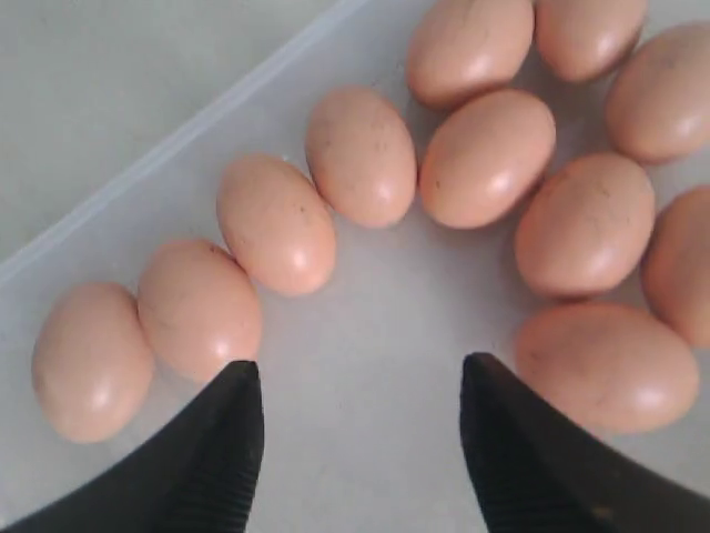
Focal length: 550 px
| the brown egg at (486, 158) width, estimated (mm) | 56 |
